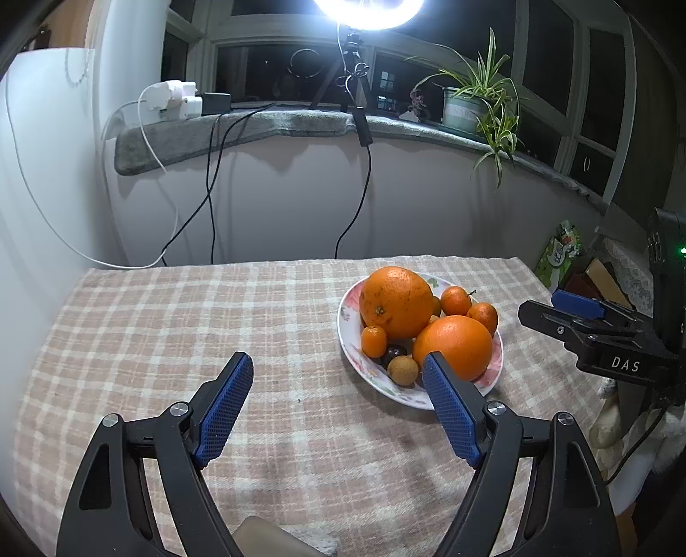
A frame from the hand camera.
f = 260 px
Could you tell me whether the small kumquat-like fruit at (374,341) would fit into a gap 10mm wide? Return a boolean. False
I want to know how far the small kumquat-like fruit at (374,341) is from the camera. Measure in mm. 221mm
depth of the tan longan-like fruit at (403,369)
Measure in mm. 201mm
